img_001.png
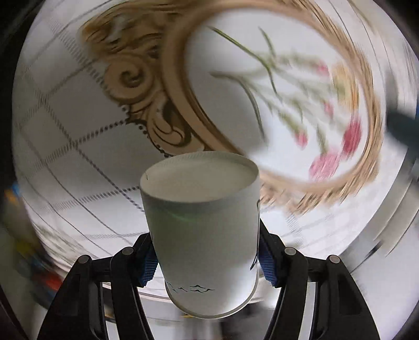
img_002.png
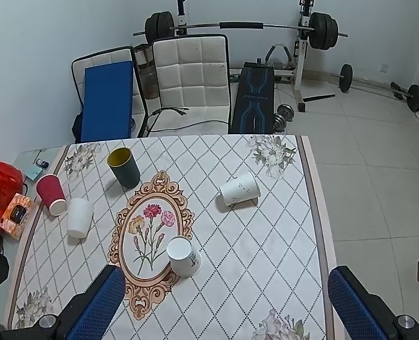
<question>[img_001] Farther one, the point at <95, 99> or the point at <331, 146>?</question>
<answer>The point at <331, 146></answer>
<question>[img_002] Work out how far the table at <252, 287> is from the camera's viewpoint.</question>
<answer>50.2 cm</answer>
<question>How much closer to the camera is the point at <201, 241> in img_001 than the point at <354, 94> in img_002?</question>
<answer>219.7 cm</answer>
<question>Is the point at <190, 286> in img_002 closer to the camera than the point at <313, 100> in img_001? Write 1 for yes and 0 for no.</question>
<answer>0</answer>
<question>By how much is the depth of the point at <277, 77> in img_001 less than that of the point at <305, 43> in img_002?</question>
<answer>179.7 cm</answer>
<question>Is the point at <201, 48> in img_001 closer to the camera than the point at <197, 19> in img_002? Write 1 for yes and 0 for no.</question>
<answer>1</answer>
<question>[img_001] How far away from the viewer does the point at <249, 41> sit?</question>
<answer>7.6 cm</answer>
